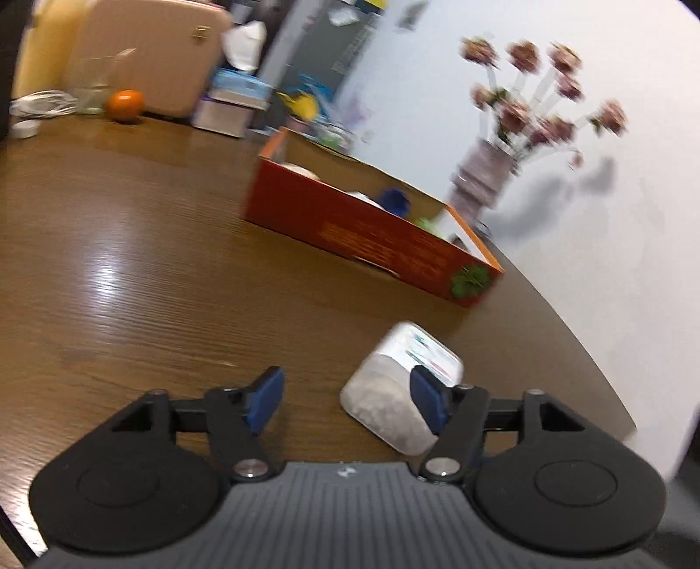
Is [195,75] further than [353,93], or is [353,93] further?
[353,93]

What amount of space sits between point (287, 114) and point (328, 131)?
1.00 meters

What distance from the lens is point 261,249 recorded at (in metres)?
0.30

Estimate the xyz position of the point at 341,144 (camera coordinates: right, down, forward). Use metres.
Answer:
(-0.049, -0.992, 2.054)

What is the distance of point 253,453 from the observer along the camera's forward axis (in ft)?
0.21

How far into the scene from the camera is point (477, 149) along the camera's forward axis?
2.367 feet

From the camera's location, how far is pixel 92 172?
26.1cm

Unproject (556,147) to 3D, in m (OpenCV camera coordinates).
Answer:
(0.612, -0.426, 0.753)

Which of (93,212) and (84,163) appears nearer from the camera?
(93,212)

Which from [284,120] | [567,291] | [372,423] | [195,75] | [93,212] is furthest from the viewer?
[284,120]

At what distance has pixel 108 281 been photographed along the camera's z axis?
0.597 ft

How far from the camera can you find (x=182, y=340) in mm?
183

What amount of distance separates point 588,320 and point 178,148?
35.36 inches

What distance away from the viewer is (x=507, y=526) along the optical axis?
0.04 metres

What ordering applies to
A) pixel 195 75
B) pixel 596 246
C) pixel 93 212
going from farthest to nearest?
1. pixel 596 246
2. pixel 195 75
3. pixel 93 212

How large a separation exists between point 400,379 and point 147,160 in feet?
1.28

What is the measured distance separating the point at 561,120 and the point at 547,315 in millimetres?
450

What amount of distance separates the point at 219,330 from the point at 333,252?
18.4 cm

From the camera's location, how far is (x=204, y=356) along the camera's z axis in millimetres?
183

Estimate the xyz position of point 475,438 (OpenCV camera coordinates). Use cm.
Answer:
(3.1, 3.6, 7.1)

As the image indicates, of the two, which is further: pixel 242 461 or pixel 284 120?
pixel 284 120

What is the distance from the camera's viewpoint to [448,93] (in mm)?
1295

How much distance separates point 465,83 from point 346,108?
1.44 metres
